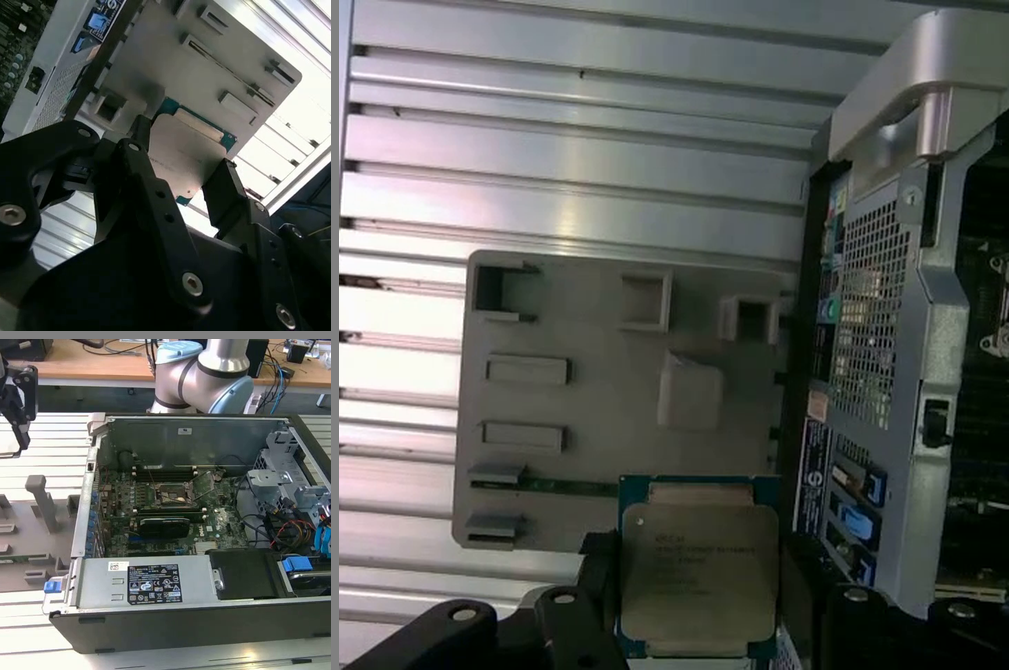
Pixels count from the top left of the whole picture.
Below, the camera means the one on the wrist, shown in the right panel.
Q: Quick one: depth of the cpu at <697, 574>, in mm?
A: 144 mm.
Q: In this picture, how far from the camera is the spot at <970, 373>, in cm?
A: 38.1 cm.
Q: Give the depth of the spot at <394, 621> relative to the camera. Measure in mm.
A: 390 mm.
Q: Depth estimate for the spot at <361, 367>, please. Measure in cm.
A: 38.3 cm.
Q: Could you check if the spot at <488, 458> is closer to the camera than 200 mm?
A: Nope.
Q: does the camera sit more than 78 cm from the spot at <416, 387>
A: Nope.
